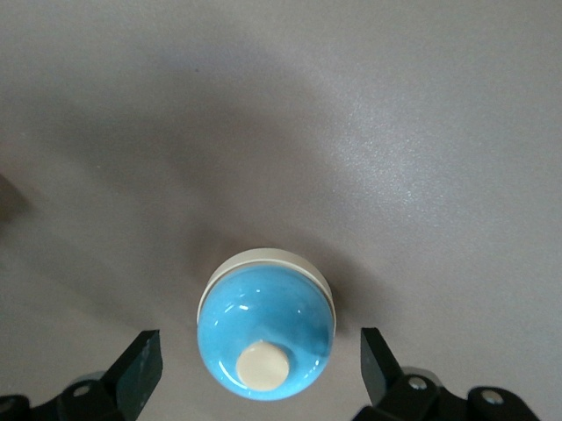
How far does point (29, 260) lie from the point of view of this shot?
Options: 4.4 in | 6.2 in | 8.7 in
=> 6.2 in
What depth does the camera see point (178, 52) at?
Options: 11.5 in | 5.4 in | 1.2 in | 2.5 in
=> 5.4 in
Find out if point (333, 229) is farther than 14 in from the camera
Options: No | Yes
=> No
Which object, point (55, 367) or point (248, 264), has more distance to the camera?
Options: point (55, 367) | point (248, 264)
=> point (55, 367)
Distance of point (432, 159) from the lens?
Options: 5.7 in | 10.0 in
=> 5.7 in
